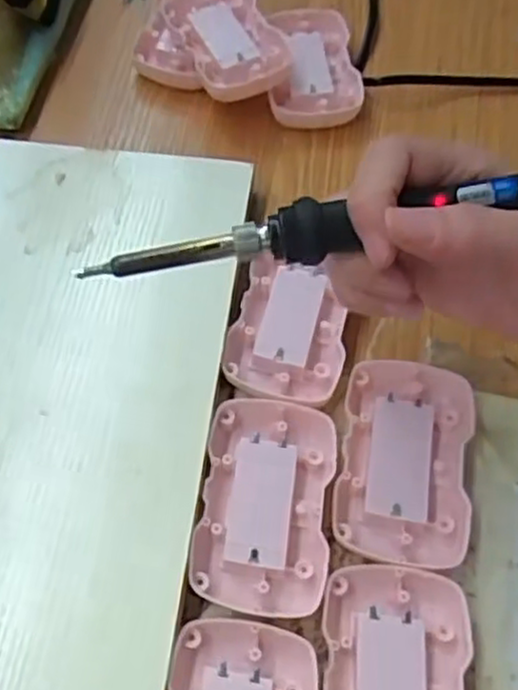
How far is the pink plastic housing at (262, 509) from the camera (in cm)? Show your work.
Edge pixels: (284, 401), (251, 616)
True size ≈ 9.3 cm
Apparent size = √((284 - 251)² + (616 - 401)²) = 218 px
Focal length ≈ 710 px
Distance from the camera = focal length · true size / apparent size = 710 · 9.3 / 218 = 30.3 cm
